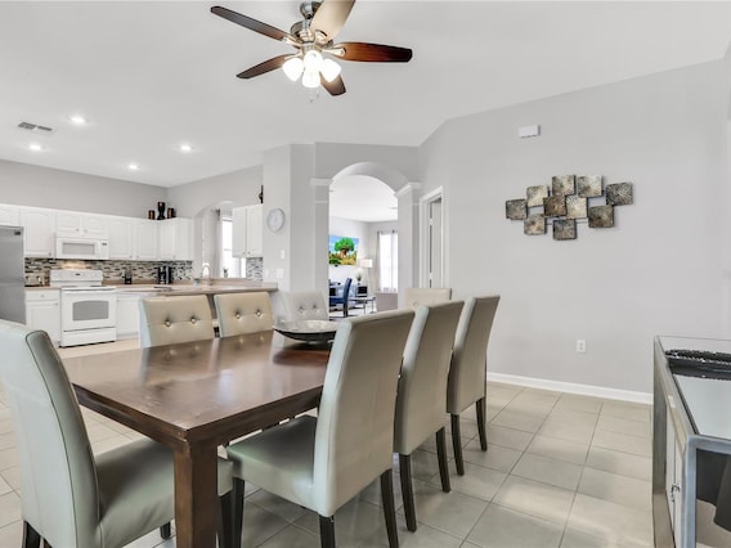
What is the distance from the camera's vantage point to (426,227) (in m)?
4.98

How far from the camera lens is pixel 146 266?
6.98 m

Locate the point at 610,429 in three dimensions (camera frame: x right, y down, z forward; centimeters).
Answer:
(169, 107, 282)

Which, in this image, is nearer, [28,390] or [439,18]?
[28,390]

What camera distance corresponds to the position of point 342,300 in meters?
9.47

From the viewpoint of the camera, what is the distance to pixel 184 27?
2572 millimetres

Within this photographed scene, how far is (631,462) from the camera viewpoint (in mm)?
2332

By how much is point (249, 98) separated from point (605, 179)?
3193mm

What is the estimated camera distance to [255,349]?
6.76 ft

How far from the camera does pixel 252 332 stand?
8.64 ft

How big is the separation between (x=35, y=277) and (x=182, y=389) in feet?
19.8

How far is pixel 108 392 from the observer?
130 cm

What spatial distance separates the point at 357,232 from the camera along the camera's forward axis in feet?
41.5

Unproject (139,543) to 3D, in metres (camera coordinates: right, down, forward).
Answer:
(-0.92, 1.09, 1.61)

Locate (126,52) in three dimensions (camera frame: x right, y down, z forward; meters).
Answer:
(-1.70, -1.58, 2.83)

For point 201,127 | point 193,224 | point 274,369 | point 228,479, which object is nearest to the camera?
point 228,479

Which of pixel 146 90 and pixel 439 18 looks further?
pixel 146 90

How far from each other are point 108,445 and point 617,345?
388 centimetres

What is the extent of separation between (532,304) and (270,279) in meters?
3.00

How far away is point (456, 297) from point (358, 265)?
8463 mm

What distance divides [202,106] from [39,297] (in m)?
3.64

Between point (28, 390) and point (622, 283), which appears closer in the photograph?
point (28, 390)

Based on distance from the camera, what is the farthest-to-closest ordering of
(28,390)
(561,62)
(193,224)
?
(193,224)
(561,62)
(28,390)
